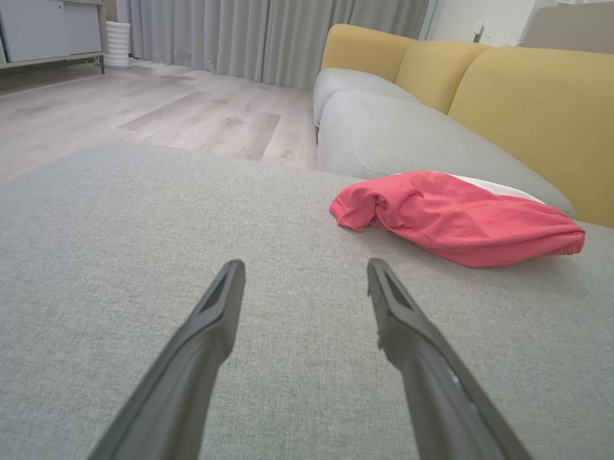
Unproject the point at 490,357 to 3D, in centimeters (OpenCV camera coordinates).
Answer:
(13.1, 9.1, 21.7)

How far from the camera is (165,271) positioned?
23.3 centimetres

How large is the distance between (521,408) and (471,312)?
7.5 cm

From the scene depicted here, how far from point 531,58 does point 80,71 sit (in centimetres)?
300.9

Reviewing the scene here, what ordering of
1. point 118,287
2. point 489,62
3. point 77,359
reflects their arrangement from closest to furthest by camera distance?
point 77,359, point 118,287, point 489,62

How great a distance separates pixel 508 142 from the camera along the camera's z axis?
1075 mm

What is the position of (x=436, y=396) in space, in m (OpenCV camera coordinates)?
(0.026, 0.034, 0.061)

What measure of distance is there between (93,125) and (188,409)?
186.7 cm

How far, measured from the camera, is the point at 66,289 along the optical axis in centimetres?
20.6

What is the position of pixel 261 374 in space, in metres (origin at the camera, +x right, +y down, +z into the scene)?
(-0.027, 0.086, 0.182)

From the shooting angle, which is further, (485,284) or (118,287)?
(485,284)

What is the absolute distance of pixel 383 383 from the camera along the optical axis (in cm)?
19.0

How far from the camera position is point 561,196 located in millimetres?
737

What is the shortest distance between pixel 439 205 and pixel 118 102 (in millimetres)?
2189

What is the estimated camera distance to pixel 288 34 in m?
3.341

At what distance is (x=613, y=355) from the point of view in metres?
0.237

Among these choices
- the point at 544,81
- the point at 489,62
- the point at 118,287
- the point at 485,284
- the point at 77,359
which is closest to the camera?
the point at 77,359

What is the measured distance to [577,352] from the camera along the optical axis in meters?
0.233

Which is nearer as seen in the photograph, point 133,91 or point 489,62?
point 489,62

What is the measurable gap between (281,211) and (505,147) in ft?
3.508

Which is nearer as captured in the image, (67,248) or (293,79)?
(67,248)

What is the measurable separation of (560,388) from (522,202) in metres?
0.210

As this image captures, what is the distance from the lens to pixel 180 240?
0.265m
